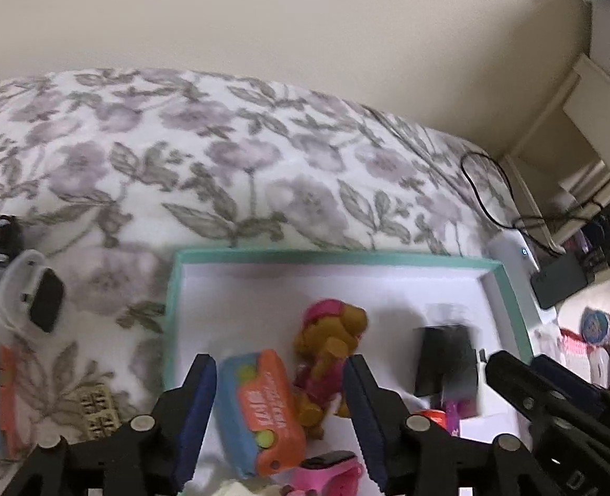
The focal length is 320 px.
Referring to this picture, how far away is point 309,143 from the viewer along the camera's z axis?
32.0cm

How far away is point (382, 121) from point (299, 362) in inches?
13.14

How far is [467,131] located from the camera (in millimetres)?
476

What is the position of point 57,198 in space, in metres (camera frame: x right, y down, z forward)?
(-0.197, -0.046, 0.202)

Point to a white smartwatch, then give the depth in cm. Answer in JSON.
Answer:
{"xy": [33, 298], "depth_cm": 13.3}

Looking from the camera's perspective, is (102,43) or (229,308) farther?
(102,43)

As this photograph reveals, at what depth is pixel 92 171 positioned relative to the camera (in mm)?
226

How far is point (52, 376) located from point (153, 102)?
28.2 cm

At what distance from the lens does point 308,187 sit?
28.1 centimetres

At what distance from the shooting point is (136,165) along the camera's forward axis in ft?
0.794

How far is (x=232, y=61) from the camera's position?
0.356 m

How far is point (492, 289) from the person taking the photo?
27.8 cm

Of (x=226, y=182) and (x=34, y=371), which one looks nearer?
(x=34, y=371)

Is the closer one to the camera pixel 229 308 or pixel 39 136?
pixel 229 308

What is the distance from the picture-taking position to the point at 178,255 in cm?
17.7

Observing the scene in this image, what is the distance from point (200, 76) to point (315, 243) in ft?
0.878

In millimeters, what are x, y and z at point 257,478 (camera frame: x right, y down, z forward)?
(-24, 125, 141)

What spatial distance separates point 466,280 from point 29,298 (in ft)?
1.138
